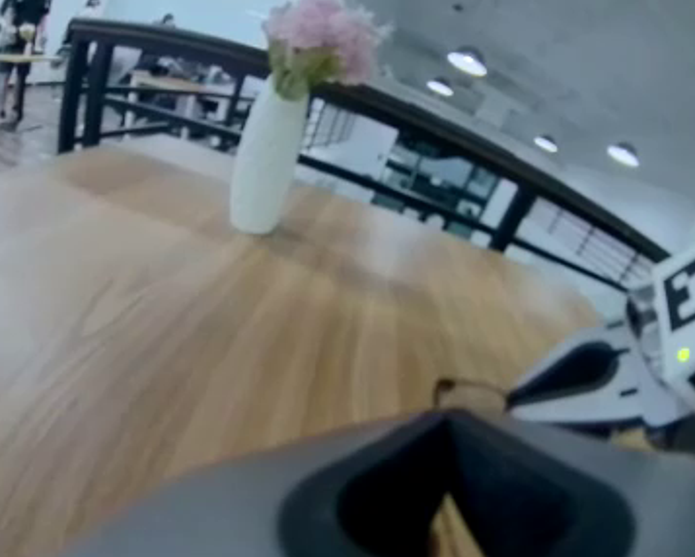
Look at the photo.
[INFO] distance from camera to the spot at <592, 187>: 4.44 m
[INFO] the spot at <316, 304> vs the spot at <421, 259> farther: the spot at <421, 259>
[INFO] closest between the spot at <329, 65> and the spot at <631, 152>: the spot at <329, 65>
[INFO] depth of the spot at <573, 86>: 3.27 m
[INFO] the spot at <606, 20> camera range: 1.77 m
